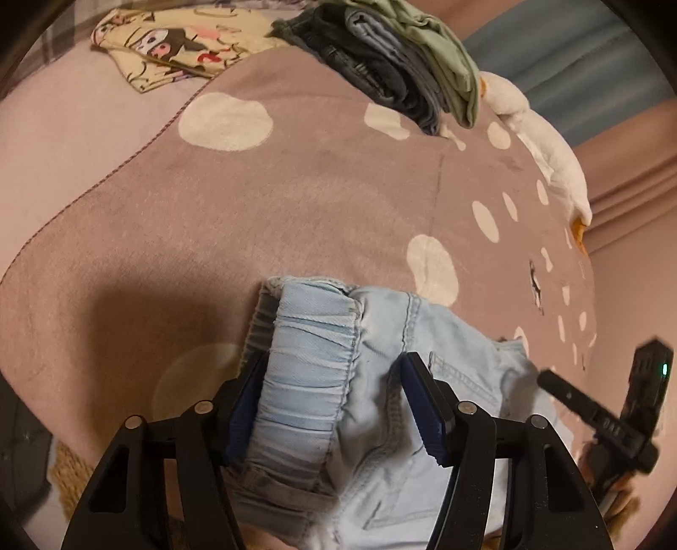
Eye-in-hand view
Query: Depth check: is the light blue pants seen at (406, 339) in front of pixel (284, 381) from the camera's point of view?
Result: No
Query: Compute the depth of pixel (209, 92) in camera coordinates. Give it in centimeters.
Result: I'd say 13.7 cm.
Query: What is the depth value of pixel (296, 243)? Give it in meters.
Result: Somewhere near 0.148 m.
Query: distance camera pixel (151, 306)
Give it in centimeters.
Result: Maybe 9.7 cm.
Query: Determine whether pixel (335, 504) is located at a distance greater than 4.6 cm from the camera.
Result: Yes
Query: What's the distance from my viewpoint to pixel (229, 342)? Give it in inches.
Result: Estimated at 4.4 in.
